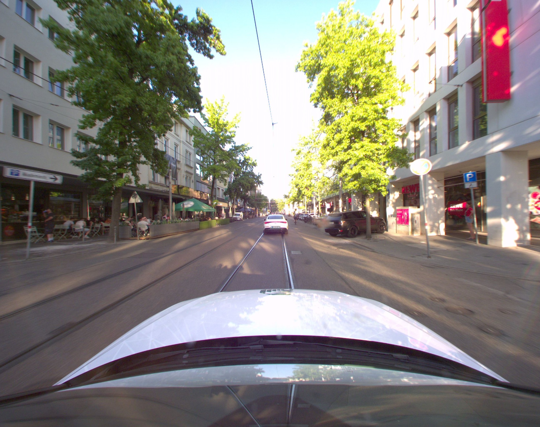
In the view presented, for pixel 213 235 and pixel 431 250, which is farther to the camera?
pixel 213 235

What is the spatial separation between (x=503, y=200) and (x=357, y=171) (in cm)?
589

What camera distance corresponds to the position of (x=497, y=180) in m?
8.19

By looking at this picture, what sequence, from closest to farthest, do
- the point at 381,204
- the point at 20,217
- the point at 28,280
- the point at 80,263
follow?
the point at 28,280
the point at 80,263
the point at 20,217
the point at 381,204

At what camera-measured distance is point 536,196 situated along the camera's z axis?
9.86 metres

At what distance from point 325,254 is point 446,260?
3.82 m

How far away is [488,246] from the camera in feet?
26.7

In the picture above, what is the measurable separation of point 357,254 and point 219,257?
17.0 feet

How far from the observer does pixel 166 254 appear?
814 cm

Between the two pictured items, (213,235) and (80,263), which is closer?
(80,263)

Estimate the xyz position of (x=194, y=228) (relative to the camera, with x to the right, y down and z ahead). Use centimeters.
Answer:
(-782, 156, 1991)

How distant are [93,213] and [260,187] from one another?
94.3 feet

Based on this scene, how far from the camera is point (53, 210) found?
11179 millimetres

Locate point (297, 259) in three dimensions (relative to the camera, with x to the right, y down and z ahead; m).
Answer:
(0.81, 1.55, 6.80)

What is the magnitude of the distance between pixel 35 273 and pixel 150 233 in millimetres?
8190

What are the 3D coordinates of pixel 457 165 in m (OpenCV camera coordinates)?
(9.52, -2.41, 10.45)

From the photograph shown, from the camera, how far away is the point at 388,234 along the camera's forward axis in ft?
45.2

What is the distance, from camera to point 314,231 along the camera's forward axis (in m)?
17.8

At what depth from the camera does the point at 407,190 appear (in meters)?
14.6

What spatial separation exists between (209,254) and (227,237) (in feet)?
17.8

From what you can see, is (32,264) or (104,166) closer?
(32,264)

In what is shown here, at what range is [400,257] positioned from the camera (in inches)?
286

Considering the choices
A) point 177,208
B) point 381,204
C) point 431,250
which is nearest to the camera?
point 431,250
